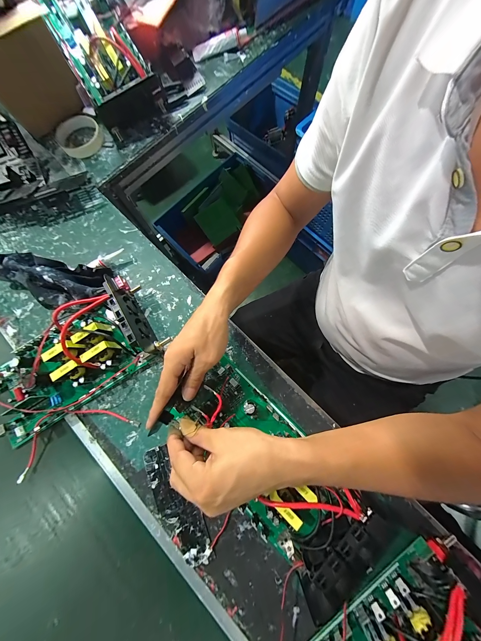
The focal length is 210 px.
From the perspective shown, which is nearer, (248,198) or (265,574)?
(265,574)

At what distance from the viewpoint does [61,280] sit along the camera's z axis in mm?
311

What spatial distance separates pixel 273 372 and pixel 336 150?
29.4cm

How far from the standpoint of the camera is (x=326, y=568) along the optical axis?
23.7 centimetres

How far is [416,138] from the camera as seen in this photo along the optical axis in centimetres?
17.0

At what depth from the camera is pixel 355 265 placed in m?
0.290

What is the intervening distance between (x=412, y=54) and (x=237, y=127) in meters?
1.176

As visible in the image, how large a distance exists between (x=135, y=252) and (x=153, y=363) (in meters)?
0.205

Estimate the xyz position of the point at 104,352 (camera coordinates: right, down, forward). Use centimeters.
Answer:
(-19.7, 4.6, 30.9)

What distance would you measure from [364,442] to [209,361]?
0.182 metres

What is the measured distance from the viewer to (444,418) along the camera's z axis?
0.238 metres

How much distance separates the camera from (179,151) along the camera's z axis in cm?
50.0

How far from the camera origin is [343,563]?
23.7cm

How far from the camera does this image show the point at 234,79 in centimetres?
46.2

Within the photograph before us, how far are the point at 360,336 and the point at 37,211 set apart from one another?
632 millimetres

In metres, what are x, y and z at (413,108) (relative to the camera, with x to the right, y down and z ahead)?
(0.135, -0.165, 0.165)

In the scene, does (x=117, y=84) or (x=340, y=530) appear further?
(x=117, y=84)

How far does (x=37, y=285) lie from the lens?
0.337 m

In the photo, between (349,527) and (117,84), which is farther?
(117,84)

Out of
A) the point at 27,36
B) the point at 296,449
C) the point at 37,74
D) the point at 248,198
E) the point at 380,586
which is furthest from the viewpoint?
the point at 248,198

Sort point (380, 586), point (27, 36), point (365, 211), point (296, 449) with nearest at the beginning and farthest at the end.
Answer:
point (296, 449), point (365, 211), point (380, 586), point (27, 36)

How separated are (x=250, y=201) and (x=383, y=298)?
90.9cm

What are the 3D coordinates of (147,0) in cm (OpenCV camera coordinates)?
(-17.9, -61.7, 40.9)
